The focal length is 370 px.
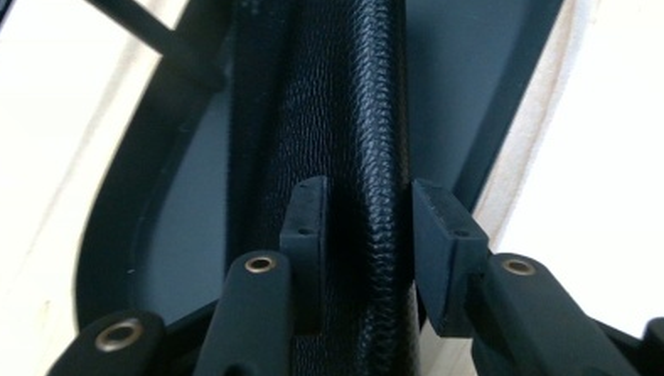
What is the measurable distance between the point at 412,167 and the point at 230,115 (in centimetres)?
9.2

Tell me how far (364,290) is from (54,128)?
0.811ft

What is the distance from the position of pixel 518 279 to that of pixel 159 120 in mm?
174

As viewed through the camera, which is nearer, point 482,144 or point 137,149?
point 482,144

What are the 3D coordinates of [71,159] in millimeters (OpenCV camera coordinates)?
(-163, -18, 227)

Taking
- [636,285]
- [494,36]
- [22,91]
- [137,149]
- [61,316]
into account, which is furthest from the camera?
[22,91]

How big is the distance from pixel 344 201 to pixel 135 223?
134 mm

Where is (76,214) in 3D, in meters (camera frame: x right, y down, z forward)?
(-0.152, 0.016, 0.216)

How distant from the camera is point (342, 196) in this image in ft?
0.354

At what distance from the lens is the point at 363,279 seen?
0.096 meters

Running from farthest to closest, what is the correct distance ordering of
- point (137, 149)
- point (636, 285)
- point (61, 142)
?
1. point (61, 142)
2. point (137, 149)
3. point (636, 285)

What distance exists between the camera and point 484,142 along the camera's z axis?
0.486ft

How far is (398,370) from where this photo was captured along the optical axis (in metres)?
0.091

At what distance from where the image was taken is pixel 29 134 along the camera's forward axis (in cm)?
24.6

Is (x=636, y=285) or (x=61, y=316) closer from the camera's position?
(x=636, y=285)

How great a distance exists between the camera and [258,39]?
171mm

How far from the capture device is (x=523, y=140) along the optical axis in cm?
14.4

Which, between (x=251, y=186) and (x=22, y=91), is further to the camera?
(x=22, y=91)

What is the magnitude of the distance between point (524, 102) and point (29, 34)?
33.6 centimetres

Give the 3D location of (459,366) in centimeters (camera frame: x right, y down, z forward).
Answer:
(4.7, 6.7, 13.5)

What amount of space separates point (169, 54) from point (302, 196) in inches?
4.51

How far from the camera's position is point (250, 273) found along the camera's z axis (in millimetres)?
68

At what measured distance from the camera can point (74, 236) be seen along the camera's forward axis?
0.213 m
